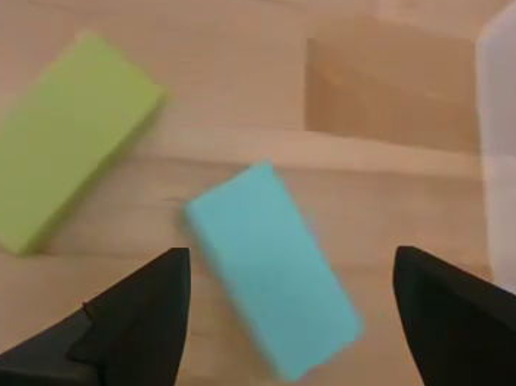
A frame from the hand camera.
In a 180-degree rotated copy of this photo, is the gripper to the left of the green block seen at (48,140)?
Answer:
Yes.
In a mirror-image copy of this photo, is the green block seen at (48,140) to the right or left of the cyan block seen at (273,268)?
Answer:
Right.
